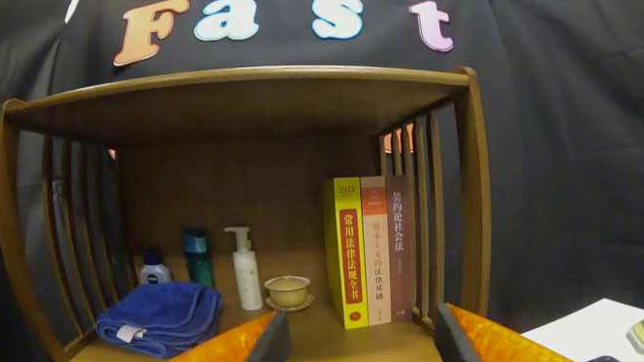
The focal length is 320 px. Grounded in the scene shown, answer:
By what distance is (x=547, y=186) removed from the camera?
40.57 inches

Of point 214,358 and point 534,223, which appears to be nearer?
point 214,358

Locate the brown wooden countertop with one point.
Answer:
(351, 361)

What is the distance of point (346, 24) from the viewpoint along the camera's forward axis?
3.394 ft

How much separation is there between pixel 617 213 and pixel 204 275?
124.4cm

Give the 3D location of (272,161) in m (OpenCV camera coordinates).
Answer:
(-0.102, -0.045, 0.638)

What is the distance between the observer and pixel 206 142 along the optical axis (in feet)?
2.015

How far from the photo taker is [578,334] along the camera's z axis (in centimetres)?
43.6

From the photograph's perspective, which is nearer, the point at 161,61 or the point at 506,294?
the point at 161,61

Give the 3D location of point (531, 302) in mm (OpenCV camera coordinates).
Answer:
(880, 598, 1044)

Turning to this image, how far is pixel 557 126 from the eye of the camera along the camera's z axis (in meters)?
0.972

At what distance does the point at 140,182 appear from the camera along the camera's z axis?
0.600 meters

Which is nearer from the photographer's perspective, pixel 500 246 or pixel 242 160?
pixel 242 160

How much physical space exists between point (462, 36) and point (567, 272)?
3.911ft

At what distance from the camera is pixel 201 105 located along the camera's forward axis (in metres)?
0.370

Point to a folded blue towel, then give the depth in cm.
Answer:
[159,317], 38.9 cm

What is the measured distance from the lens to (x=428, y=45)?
1087mm

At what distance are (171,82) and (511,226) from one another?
1268mm

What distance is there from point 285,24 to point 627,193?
4.500 ft
